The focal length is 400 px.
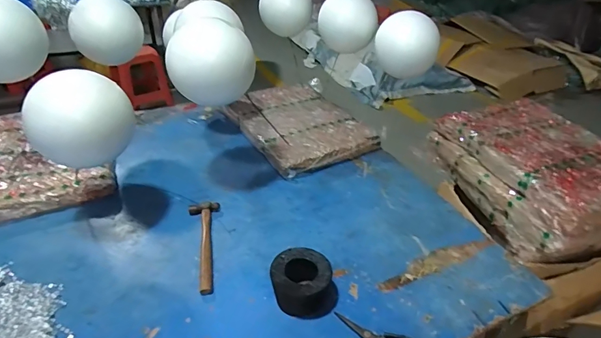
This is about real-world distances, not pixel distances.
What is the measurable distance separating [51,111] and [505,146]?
1.085m

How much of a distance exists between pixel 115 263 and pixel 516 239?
946 millimetres

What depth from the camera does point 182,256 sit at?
0.912m

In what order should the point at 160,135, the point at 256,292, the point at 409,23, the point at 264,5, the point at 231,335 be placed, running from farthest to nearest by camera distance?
the point at 264,5 → the point at 160,135 → the point at 409,23 → the point at 256,292 → the point at 231,335

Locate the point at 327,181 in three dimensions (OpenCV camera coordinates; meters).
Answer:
(0.080, 0.035, 1.169)

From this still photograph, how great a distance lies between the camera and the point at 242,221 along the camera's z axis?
3.348 ft

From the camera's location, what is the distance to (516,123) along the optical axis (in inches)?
47.19

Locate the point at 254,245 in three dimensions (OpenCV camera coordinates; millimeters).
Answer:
(-107, 177, 948)

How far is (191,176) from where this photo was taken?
118.5 cm

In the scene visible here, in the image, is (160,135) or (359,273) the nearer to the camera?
(359,273)

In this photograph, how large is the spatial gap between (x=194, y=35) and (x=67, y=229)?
558 mm

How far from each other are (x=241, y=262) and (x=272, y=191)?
27.7 centimetres

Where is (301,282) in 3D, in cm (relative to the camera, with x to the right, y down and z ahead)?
(0.3, 21.2, 75.5)

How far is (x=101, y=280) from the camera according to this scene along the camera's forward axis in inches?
34.04

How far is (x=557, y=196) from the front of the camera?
0.899 metres

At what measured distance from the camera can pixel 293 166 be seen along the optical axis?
1.145 meters

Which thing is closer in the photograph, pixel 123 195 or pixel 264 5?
pixel 123 195

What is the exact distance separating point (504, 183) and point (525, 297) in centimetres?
33.1

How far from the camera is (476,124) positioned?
1186 mm

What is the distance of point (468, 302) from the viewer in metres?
0.804

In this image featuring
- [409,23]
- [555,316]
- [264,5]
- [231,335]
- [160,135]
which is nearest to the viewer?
[231,335]

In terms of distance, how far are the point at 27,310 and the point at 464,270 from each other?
87.8cm

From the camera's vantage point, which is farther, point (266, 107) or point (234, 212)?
point (266, 107)
